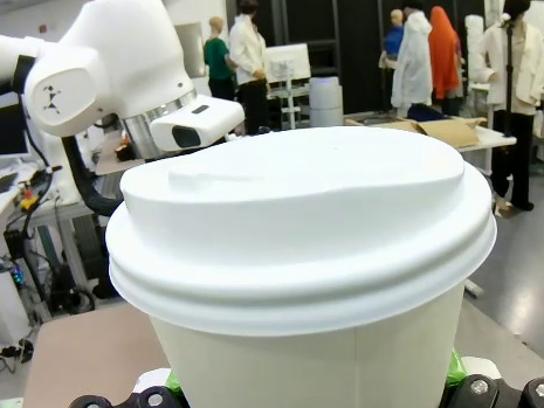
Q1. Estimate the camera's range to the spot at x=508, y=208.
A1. 9.8 feet

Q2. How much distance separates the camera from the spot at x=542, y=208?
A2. 9.9 feet

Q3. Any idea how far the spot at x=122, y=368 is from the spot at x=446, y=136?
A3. 5.1 feet

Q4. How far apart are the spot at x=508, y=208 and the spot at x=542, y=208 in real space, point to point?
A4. 1.2 feet

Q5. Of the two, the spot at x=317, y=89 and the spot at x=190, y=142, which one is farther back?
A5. the spot at x=317, y=89

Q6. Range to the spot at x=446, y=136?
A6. 5.6 feet

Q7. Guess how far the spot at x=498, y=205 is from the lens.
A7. 10.0 feet

